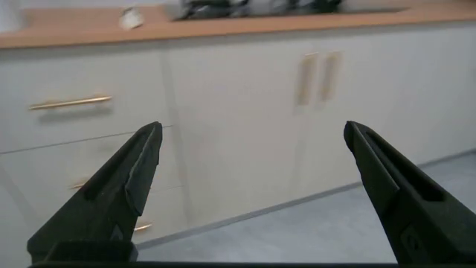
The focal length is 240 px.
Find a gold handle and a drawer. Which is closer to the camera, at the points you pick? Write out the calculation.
Gold handle: at (332, 60), depth: about 73.5 cm
Drawer: at (60, 74), depth: about 49.4 cm
Compare the depths: 49.4 < 73.5
Closer: drawer
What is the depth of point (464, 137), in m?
1.31
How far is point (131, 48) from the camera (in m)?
0.51
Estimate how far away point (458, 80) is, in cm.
103.0
